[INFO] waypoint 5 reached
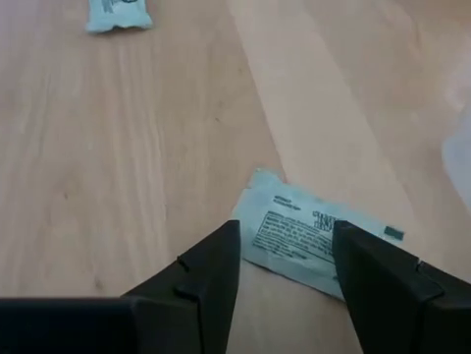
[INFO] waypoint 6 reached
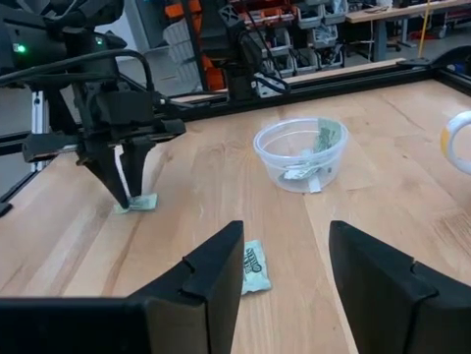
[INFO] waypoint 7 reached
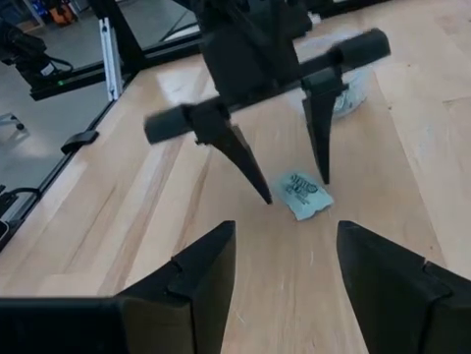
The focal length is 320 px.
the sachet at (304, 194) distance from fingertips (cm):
16.6
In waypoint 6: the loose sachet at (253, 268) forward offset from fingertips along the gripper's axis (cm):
13.5
